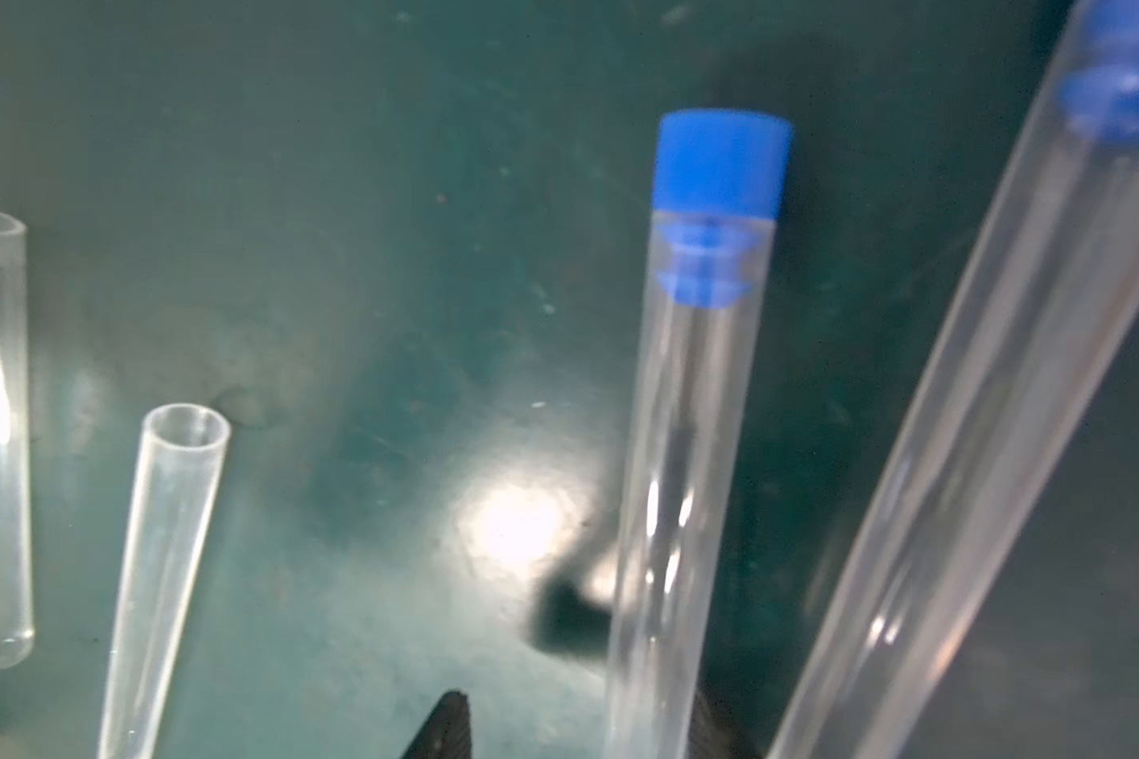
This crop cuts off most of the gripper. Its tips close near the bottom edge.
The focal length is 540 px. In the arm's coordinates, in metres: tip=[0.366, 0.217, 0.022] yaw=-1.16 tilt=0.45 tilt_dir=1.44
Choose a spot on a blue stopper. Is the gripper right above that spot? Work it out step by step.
Blue stopper: at (720, 169)
Spot straight below the gripper: (600, 671)
Offset right in the image ≈ 0.019 m
Offset up in the image ≈ 0.083 m
Image right, in the arm's axes = (cos(yaw), sin(yaw)) = (cos(-1.16), sin(-1.16)) = (0.399, -0.917)
Image up, in the arm's axes = (-sin(yaw), cos(yaw)) = (0.917, 0.399)
Move = offset right × image right + offset up × image up = 0.019 × (0.399, -0.917) + 0.083 × (0.917, 0.399) = (0.084, 0.016) m
Goal = tip + move = (0.366, 0.217) + (0.084, 0.016) = (0.450, 0.233) m
Length of the move = √(0.084² + 0.016²) = 0.086 m
Lined up (within 0.02 m)? 0.086 ≥ 0.02, so no
